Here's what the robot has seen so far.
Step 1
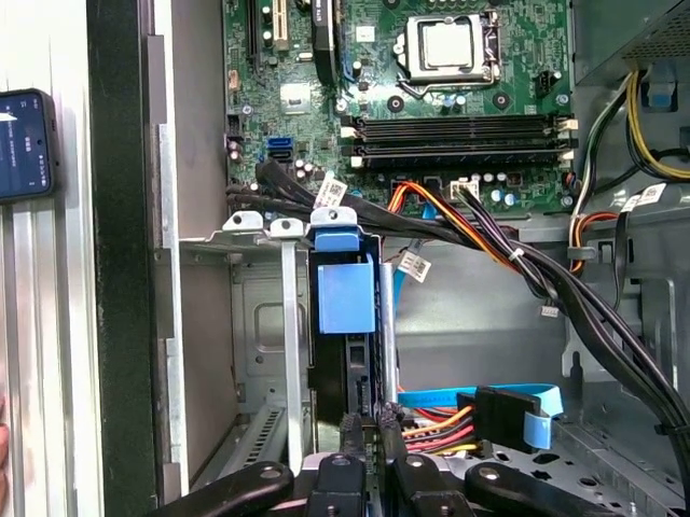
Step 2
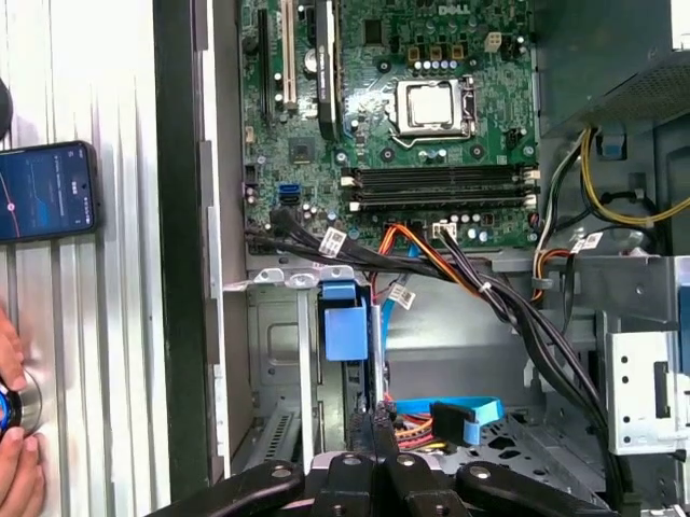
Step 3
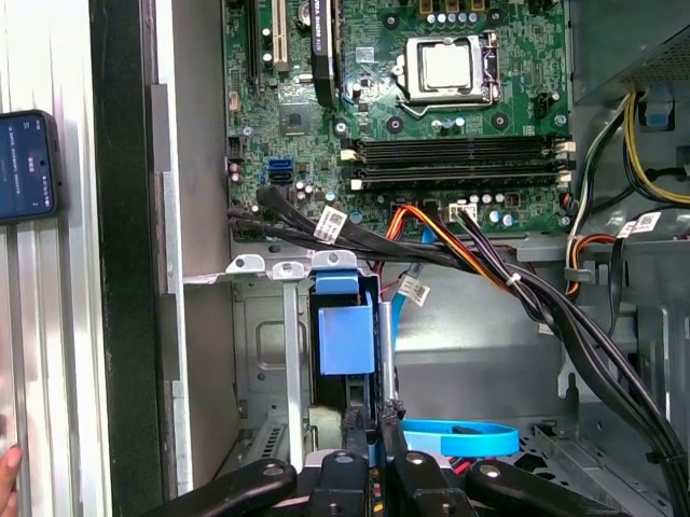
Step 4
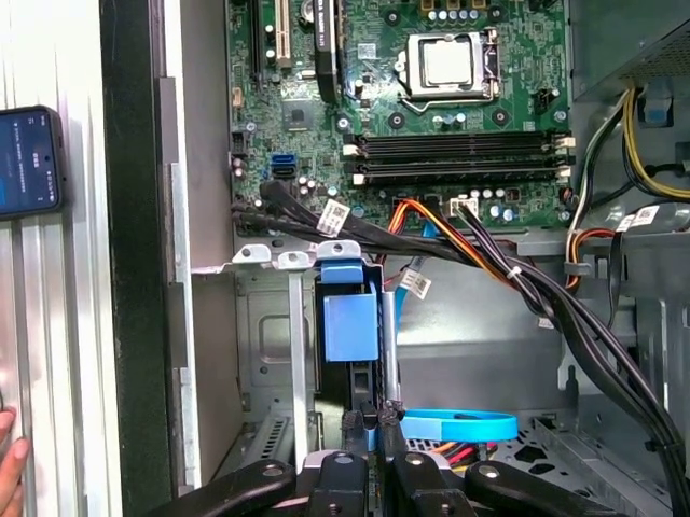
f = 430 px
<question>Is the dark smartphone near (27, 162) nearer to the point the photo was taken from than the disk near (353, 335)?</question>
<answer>No.</answer>
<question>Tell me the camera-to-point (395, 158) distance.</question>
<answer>29.8 centimetres.</answer>
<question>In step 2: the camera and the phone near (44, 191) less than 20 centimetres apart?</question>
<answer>No.</answer>
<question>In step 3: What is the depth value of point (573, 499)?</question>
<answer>9.0 centimetres.</answer>
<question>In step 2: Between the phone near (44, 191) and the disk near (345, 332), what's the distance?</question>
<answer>31.1 centimetres.</answer>
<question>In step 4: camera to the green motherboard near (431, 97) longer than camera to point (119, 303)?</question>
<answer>Yes.</answer>
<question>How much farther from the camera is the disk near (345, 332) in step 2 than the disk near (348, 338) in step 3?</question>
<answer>5.0 centimetres.</answer>
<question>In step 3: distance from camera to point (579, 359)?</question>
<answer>21.0 centimetres.</answer>
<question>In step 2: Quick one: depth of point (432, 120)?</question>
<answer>35.1 centimetres.</answer>
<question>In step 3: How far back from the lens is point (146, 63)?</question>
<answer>15.1 centimetres.</answer>
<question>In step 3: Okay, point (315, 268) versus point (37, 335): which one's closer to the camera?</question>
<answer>Point (315, 268).</answer>
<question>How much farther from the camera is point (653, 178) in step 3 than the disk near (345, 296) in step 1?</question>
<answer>15.1 centimetres.</answer>
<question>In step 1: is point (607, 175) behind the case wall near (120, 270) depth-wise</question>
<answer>Yes.</answer>
